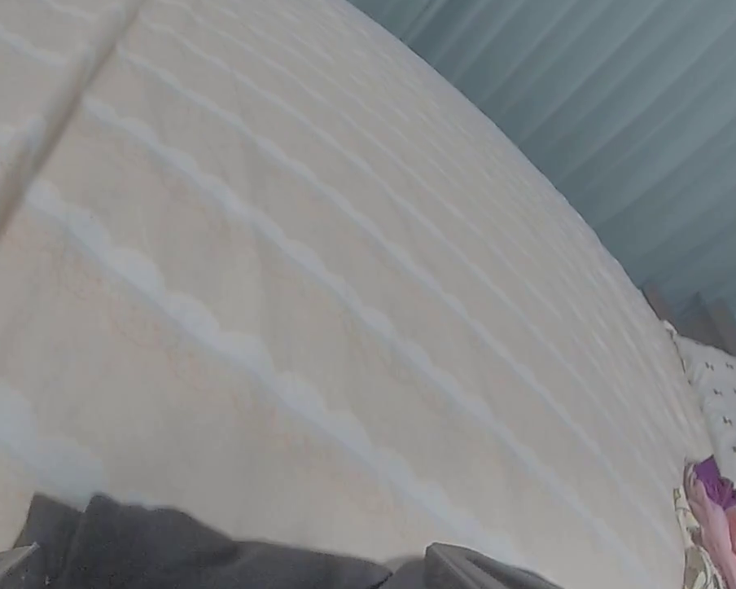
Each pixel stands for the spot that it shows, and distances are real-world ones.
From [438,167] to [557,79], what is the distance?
44.01 inches

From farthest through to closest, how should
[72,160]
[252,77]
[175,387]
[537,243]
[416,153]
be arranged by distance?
[537,243], [416,153], [252,77], [72,160], [175,387]

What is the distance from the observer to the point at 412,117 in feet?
1.876

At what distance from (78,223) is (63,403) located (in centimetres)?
7.9

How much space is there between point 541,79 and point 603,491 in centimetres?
133.7

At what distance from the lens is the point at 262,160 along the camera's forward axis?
25.9 centimetres

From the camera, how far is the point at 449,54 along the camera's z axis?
1328 mm

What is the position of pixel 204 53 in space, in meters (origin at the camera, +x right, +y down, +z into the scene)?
(-0.122, -0.205, 0.313)

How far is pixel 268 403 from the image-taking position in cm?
16.0

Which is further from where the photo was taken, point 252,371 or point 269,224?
point 269,224

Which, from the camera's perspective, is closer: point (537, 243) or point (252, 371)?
point (252, 371)

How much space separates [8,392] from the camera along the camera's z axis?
9.3 centimetres

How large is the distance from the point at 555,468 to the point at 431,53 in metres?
1.371

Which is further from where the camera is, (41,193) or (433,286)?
(433,286)

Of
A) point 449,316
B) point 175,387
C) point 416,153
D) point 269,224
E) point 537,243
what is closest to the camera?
point 175,387

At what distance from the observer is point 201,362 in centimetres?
14.9

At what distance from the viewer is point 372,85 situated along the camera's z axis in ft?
1.795

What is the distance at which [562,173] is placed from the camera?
147.5 cm

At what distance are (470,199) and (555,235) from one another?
33.0 cm

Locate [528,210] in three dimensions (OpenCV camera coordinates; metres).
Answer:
(0.268, -0.138, 0.715)

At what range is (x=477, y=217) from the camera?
482 millimetres

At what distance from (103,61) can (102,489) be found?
0.259m

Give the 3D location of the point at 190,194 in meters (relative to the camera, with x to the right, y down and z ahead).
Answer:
(-0.086, -0.052, 0.197)
